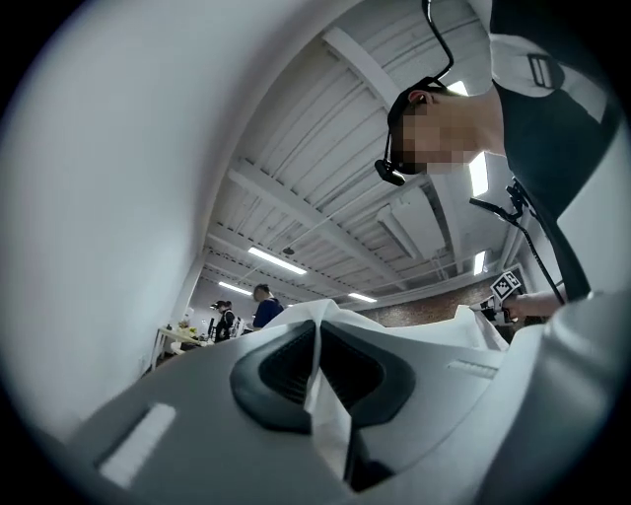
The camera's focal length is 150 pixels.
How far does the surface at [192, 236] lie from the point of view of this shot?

It's about 2.14 m away.

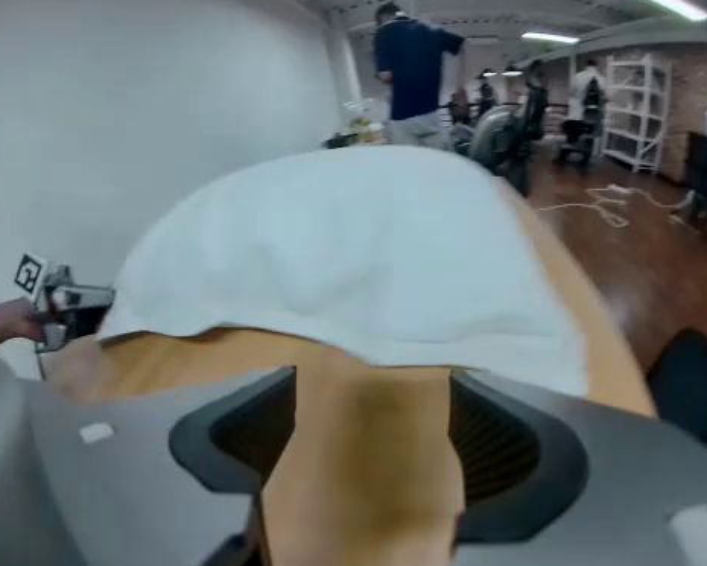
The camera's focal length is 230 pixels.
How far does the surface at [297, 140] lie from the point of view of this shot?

It's about 2.28 m away.

